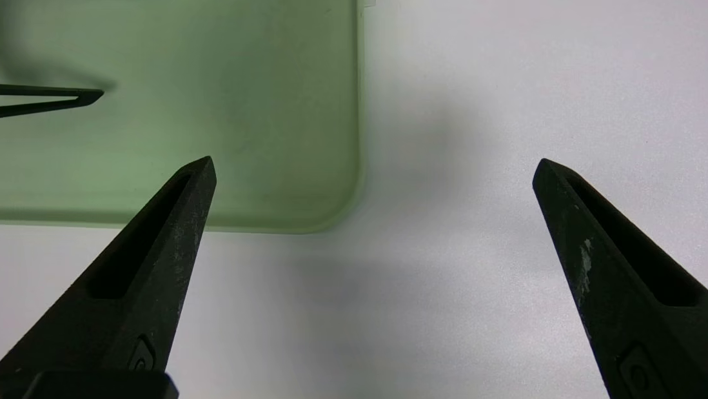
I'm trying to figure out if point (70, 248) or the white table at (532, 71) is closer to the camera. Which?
the white table at (532, 71)
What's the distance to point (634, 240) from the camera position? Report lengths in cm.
approx. 8.8 cm
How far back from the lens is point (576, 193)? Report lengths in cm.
approx. 10.3 cm
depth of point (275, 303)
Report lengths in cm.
approx. 23.3 cm
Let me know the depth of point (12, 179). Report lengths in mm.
approx. 251 mm
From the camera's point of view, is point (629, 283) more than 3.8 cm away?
yes
